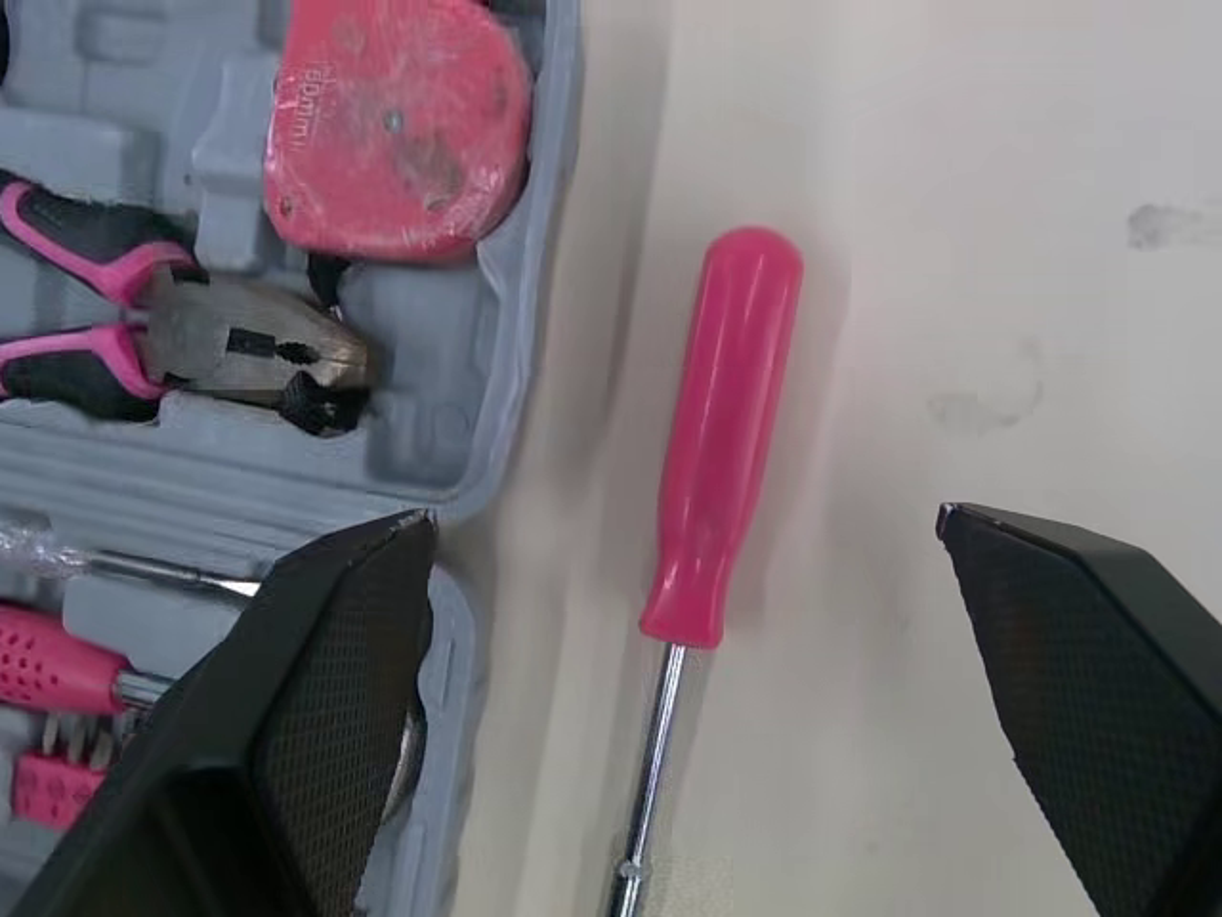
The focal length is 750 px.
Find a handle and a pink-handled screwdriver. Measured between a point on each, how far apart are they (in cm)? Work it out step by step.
Handle: pixel (111, 247), depth ~ 16.7 cm
Pink-handled screwdriver: pixel (753, 268), depth ~ 14.8 cm
Gap in the image plane ~ 14.0 cm
Depth gap = 16.7 - 14.8 = 1.9 cm
Total distance = sqrt(gap in the image plane**2 + depth gap**2) = sqrt(14.0**2 + 1.9**2) = 14.1 cm
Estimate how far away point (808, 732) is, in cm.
16.8
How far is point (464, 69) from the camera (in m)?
0.15
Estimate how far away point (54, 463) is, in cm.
17.7
